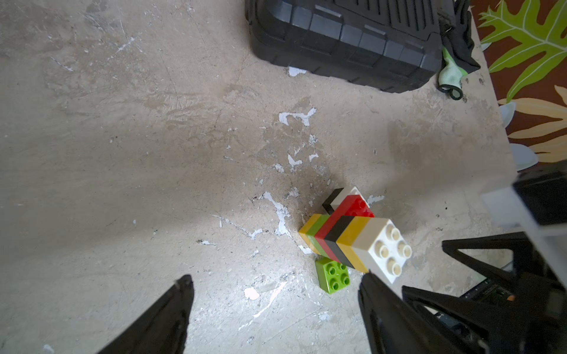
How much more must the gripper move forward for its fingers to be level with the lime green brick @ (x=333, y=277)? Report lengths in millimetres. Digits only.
95
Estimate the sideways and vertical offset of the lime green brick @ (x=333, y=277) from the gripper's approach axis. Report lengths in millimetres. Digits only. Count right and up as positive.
(+62, -120)
